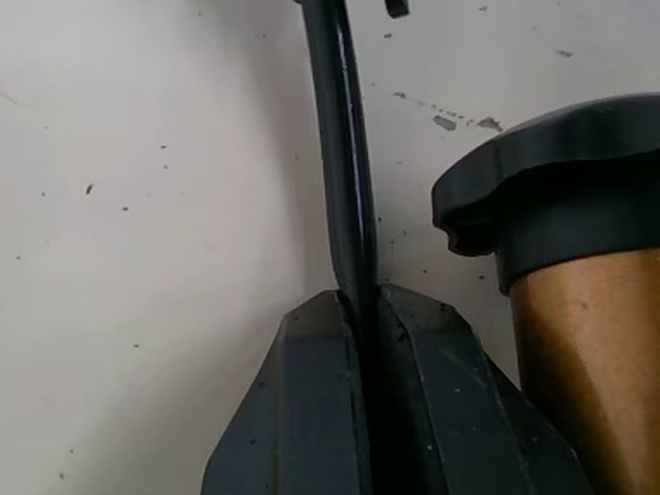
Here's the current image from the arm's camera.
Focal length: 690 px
How much distance separates the camera from the thin black hose @ 337,85? [millimetres] Just the number. 100
How much distance separates the camera from point 544,51? [millimetres] Just the number. 126
How much distance separates the camera from point 127,285? [millimetres] Just the number. 101
How much distance separates the camera from point 650,244? [millimetres] Just the number. 75
How much distance separates the camera from point 205,204? [millimetres] Just the number. 107
How much distance separates the camera from point 58,424? [millimetres] Just the number. 93
dist point 650,244 to the thin black hose @ 337,85? [millimetres] Just the number. 47
Distance from camera to point 303,195: does it exceed 55 mm? Yes or no? yes
